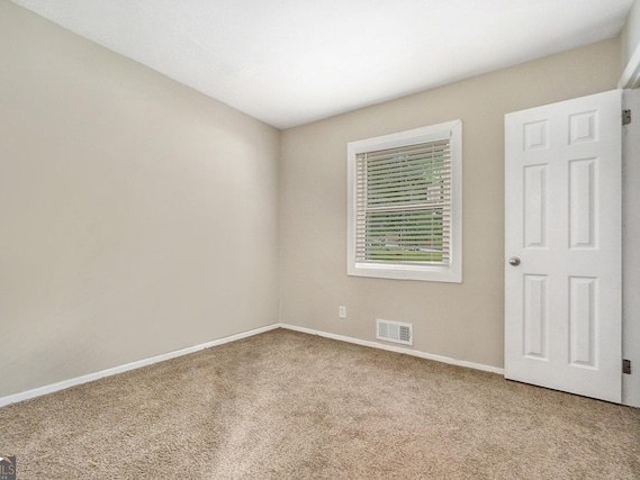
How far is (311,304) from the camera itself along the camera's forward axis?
382cm

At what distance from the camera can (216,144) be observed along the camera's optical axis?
3.30 metres

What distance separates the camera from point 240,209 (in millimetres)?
3566

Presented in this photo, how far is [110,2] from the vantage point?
1963 mm

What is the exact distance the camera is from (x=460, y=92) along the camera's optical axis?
9.59 feet

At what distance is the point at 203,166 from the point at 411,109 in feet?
7.09

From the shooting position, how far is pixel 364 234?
11.6ft

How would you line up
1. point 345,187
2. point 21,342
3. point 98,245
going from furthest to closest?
1. point 345,187
2. point 98,245
3. point 21,342

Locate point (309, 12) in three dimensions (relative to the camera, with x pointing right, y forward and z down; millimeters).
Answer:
(-71, 2077, -1493)

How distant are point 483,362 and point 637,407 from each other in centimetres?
91

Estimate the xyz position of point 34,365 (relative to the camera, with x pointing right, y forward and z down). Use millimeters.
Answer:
(-1935, 2044, 853)

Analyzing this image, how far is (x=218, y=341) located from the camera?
3.29m

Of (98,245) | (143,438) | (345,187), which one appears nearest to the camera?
(143,438)

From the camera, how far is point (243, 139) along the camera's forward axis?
11.9ft

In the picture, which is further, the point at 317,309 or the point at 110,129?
the point at 317,309

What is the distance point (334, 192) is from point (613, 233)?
237 centimetres

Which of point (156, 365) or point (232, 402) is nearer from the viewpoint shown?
point (232, 402)

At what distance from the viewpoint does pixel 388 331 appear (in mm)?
3240

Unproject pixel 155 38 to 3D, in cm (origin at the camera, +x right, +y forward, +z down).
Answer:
(-123, 231, -151)

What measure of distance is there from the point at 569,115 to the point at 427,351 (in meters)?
2.20

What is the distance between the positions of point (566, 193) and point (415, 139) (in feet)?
4.33

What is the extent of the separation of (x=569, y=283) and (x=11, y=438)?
141 inches
